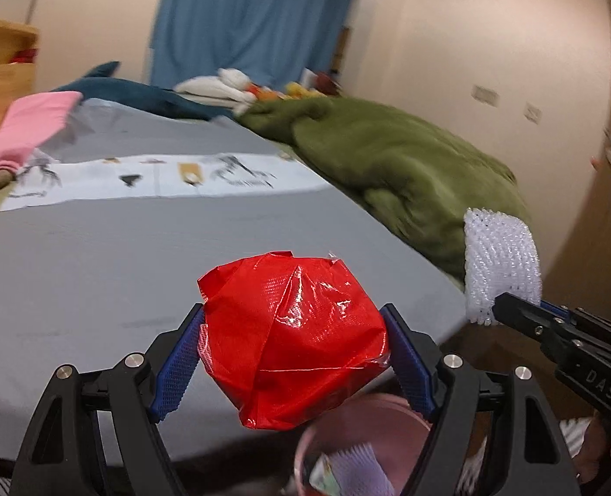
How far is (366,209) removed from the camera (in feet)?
2.261

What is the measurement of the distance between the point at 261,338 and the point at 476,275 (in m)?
0.133

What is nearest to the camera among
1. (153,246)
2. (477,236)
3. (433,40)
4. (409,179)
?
(477,236)

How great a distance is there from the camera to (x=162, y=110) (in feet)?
3.426

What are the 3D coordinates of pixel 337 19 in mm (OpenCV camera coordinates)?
(331, -2137, 1832)

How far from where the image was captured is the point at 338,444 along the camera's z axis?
41.7 centimetres

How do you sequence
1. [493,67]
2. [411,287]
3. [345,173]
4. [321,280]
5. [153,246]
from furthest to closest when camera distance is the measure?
[493,67], [345,173], [411,287], [153,246], [321,280]

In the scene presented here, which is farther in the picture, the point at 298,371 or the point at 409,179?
the point at 409,179

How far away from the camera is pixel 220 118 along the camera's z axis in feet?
3.882

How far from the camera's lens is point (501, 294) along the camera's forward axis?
0.428 ft

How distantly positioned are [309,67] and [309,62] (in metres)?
0.048

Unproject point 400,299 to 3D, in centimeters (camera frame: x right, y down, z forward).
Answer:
(15.5, 8.4, 41.5)

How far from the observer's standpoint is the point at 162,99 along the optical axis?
102.9 cm

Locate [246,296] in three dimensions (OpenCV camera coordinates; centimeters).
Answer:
(-2.3, 1.9, 10.3)

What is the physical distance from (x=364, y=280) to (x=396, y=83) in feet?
6.273

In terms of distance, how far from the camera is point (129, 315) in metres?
0.260

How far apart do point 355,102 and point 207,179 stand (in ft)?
2.279

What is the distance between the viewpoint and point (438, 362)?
0.073 metres

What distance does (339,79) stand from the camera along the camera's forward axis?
1811 mm

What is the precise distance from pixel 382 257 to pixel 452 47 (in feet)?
5.729

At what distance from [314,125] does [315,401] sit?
3.546ft

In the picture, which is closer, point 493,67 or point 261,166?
point 261,166

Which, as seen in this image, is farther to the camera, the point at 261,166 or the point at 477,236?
the point at 261,166
